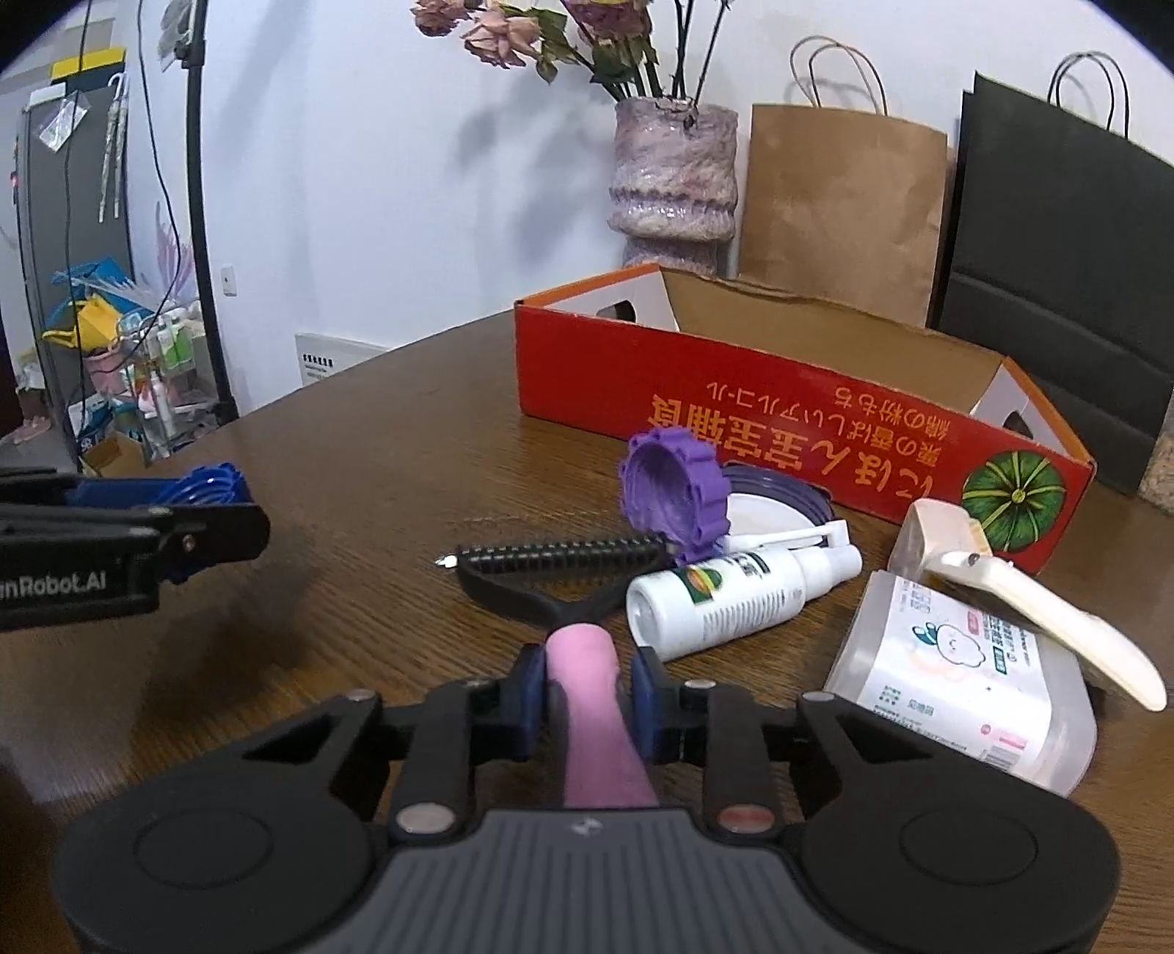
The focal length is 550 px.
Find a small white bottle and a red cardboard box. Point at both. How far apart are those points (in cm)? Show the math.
Small white bottle: pixel (682, 610), depth ≈ 16.2 cm
Red cardboard box: pixel (882, 412), depth ≈ 22.3 cm
Difference across the image ≈ 13.4 cm
Depth difference = 22.3 − 16.2 = 6.1 cm
Total distance = √(difference across the image² + depth difference²) = √(13.4² + 6.1²) = 14.7 cm
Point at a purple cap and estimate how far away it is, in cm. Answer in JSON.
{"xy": [674, 488], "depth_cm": 19.7}
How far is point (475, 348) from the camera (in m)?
0.442
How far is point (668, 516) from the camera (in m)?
0.203
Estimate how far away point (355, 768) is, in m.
0.069
